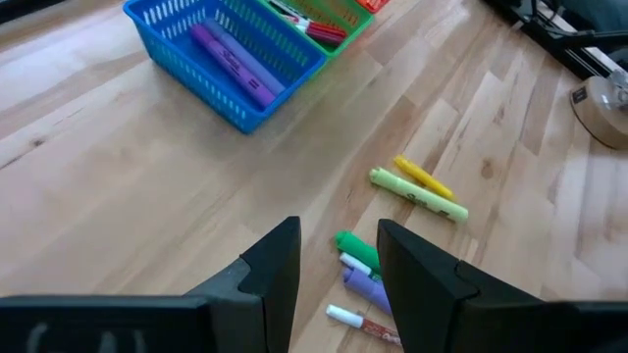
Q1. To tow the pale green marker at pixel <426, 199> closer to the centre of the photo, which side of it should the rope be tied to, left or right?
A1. Left.

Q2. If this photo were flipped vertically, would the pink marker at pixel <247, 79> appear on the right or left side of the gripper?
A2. Left.

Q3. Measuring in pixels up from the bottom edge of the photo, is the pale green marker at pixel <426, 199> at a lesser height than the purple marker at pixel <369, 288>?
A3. No.

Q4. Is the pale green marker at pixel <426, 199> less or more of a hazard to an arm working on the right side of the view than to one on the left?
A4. More.

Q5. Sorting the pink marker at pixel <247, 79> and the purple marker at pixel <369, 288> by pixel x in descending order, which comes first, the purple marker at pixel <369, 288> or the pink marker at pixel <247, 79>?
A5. The purple marker.

